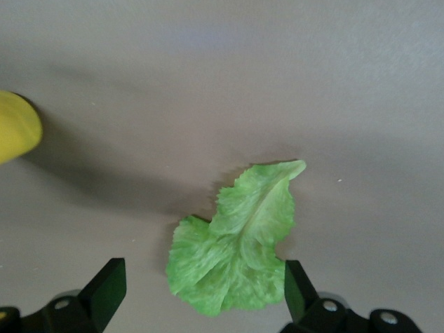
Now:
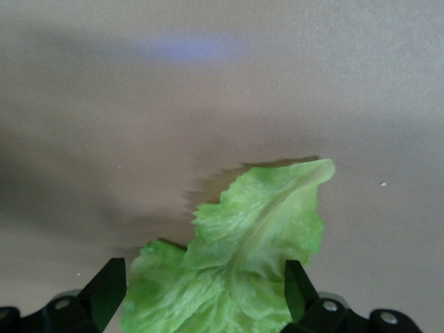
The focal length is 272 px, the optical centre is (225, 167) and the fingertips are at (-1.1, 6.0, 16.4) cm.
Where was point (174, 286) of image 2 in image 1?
[202, 246]
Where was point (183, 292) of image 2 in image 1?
[208, 250]
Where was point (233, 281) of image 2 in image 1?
[241, 245]
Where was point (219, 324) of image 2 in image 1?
[232, 276]
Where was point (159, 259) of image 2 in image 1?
[192, 228]
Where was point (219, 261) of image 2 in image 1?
[232, 230]
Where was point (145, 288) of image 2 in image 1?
[183, 247]
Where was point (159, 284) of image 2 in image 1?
[192, 244]
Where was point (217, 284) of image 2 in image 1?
[230, 247]
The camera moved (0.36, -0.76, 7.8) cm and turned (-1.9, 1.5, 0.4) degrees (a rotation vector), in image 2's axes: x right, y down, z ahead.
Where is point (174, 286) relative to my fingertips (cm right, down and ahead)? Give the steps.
Match in image 1: (202, 246)
Lens distortion: small
With the camera's turn undone = (202, 246) rotated by (1.9, -1.5, -0.4) degrees = (196, 237)
Disparity in y = 237 − 286 = -49 px
Pixels from centre = 237 − 167 = 70 px
Depth = (focal length × move down − pixels from centre × move ahead) / disparity = (272 × (-0.76) − 70 × 7.8) / (-49) = (-206.72 − 546) / (-49) = -752.72 / (-49) = 15.4 cm
Right of the camera = (x − centre x) × depth / focal length = (174 − 225) × 15.4 / 272 = -2.9 cm
Down from the camera = (y − centre y) × depth / focal length = (286 − 167) × 15.4 / 272 = 6.7 cm
Offset = (right, down, depth) − fingertips = (-2.9, 6.7, 15.4) − (-1.1, 6.0, 16.4) = (-1.8, 0.7, -1.0) cm
Between the fingers? yes
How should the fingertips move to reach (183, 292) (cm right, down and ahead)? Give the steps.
Match in image 1: (208, 250)
Lens distortion: small
With the camera's turn undone = (208, 250) rotated by (1.9, -1.5, -0.4) degrees = (202, 241)
Disparity in y = 241 − 292 = -51 px
Pixels from centre = 241 − 167 = 74 px
Depth = (focal length × move down − pixels from centre × move ahead) / disparity = (272 × (-0.76) − 74 × 7.8) / (-51) = (-206.72 − 577.2) / (-51) = -783.92 / (-51) = 15.4 cm
Right of the camera = (x − centre x) × depth / focal length = (183 − 225) × 15.4 / 272 = -2.4 cm
Down from the camera = (y − centre y) × depth / focal length = (292 − 167) × 15.4 / 272 = 7.1 cm
Offset = (right, down, depth) − fingertips = (-2.4, 7.1, 15.4) − (-1.1, 6.0, 16.4) = (-1.3, 1.1, -1.0) cm
Between the fingers? maybe
